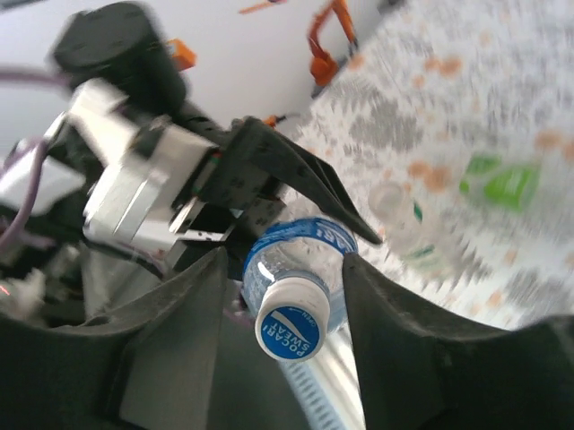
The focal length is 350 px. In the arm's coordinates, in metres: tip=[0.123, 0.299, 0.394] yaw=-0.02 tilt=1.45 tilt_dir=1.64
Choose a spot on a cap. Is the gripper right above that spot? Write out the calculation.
Cap: pixel (293, 330)
Where the gripper would land: (309, 273)
Gap right in the image ≈ -0.001 m
Gap up in the image ≈ -0.028 m
Image right, in the arm's axes = (cos(yaw), sin(yaw)) = (cos(-0.02), sin(-0.02)) = (1.000, -0.020)
Image up, in the arm's axes = (-sin(yaw), cos(yaw)) = (0.020, 1.000)
Move = gap right × image right + gap up × image up = -0.001 × (1.000, -0.020) + (-0.028) × (0.020, 1.000) = (-0.002, -0.028) m
New position = tip + move = (0.123, 0.299) + (-0.002, -0.028) = (0.121, 0.271) m
Length of the move = √((-0.002)² + (-0.028)²) = 0.028 m
Lined up (within 0.02 m)? 0.028 ≥ 0.02, so no
